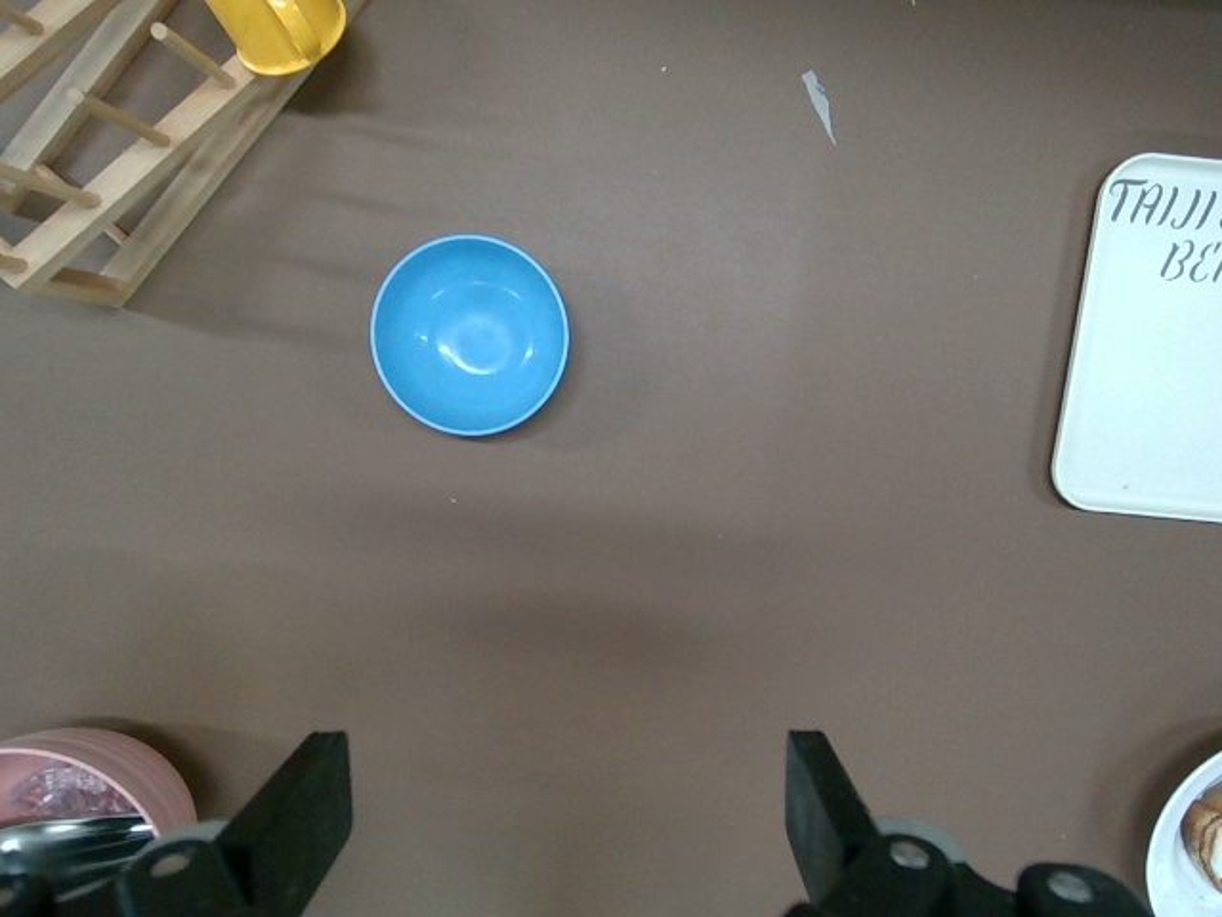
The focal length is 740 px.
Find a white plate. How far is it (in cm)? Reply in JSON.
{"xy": [1138, 438], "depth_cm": 56.7}
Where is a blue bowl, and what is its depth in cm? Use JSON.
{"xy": [468, 329], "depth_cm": 53.9}
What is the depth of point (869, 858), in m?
0.105
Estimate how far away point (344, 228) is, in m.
0.542
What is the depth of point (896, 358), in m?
0.560
